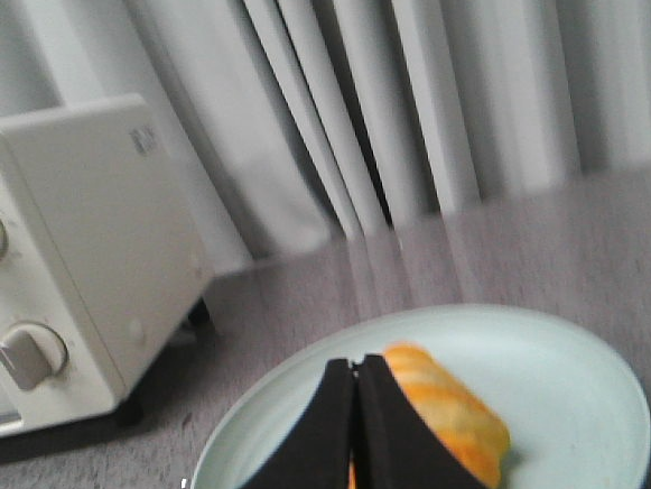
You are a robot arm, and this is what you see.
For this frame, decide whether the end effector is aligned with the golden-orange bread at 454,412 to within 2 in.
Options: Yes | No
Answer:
No
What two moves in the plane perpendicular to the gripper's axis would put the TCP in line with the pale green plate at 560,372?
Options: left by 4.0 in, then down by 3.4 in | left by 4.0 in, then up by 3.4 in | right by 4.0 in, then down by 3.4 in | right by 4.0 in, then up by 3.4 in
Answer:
right by 4.0 in, then down by 3.4 in
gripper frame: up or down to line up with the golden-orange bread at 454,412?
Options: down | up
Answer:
down
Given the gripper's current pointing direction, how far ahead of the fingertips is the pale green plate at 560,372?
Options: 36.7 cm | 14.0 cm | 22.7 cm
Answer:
14.0 cm
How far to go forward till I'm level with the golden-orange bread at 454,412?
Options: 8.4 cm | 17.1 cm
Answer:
8.4 cm
